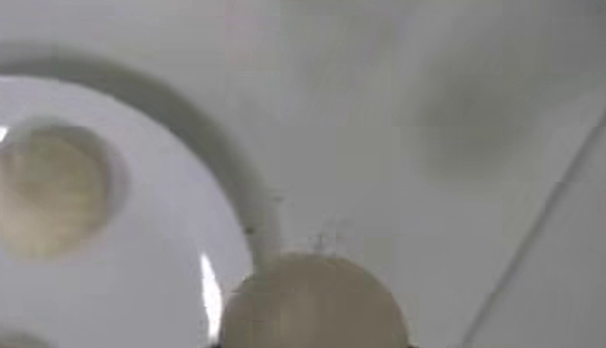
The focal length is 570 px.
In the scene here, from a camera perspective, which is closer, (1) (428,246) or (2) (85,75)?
(2) (85,75)

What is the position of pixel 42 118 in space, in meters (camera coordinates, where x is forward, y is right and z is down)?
(0.399, -0.184, -0.039)

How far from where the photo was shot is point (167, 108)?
1.412ft

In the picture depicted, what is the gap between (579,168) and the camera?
50.2cm

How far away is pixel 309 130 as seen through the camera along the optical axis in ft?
1.489

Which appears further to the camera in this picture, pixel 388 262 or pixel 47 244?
pixel 388 262

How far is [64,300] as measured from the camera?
42.7 centimetres

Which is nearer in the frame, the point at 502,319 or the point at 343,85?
the point at 343,85

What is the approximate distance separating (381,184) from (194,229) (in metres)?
0.157

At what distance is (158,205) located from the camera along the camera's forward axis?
0.423 metres

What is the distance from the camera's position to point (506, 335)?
508 mm

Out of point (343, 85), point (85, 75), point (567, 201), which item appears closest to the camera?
point (85, 75)

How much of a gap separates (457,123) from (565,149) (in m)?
0.103

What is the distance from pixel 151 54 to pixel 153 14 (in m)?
0.028

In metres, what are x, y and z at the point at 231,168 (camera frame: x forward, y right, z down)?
(0.445, -0.056, -0.003)

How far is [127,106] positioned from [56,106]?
4.9 cm

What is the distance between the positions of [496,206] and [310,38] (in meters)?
0.212

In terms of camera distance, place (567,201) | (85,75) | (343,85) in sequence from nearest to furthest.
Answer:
(85,75), (343,85), (567,201)

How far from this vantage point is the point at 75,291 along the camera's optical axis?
1.402ft

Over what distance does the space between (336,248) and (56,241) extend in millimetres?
220

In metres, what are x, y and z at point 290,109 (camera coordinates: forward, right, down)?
(0.449, -0.010, -0.049)

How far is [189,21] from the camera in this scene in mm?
428

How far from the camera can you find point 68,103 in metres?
0.396
